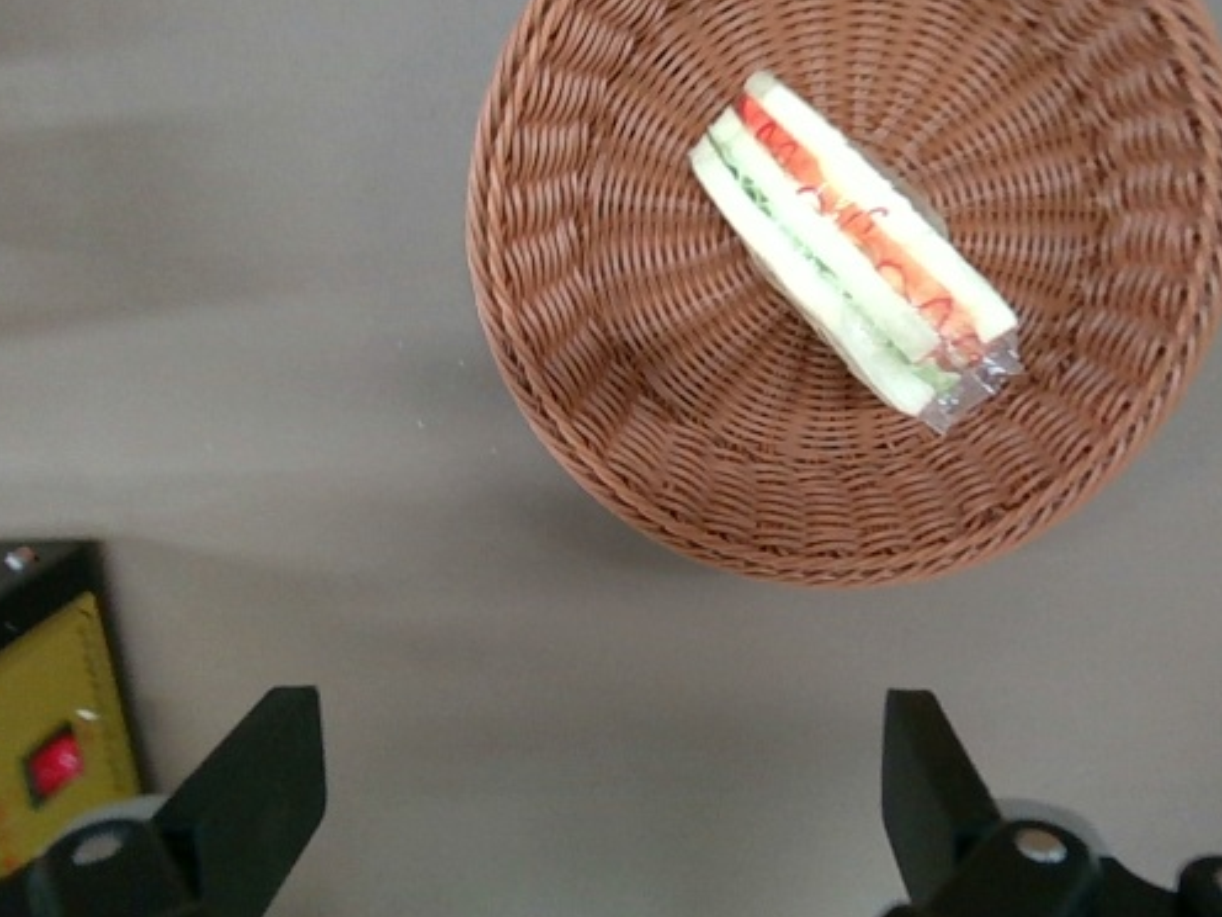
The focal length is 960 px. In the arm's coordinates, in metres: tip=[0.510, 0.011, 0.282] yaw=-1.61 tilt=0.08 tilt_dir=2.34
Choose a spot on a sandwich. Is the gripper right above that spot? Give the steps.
Sandwich: at (851, 242)
Going straight down, the gripper lands at: (683, 382)
Offset right in the image ≈ 0.061 m
Offset up in the image ≈ 0.065 m
Image right, in the arm's axes = (cos(yaw), sin(yaw)) = (cos(-1.61), sin(-1.61)) = (-0.039, -0.999)
Image up, in the arm's axes = (-sin(yaw), cos(yaw)) = (0.999, -0.039)
Move = offset right × image right + offset up × image up = 0.061 × (-0.039, -0.999) + 0.065 × (0.999, -0.039) = (0.063, -0.063) m
Target = tip + move = (0.510, 0.011) + (0.063, -0.063) = (0.573, -0.052) m
Length of the move = √(0.063² + (-0.063)²) = 0.089 m
Lined up (within 0.02 m)? 0.089 ≥ 0.02, so no
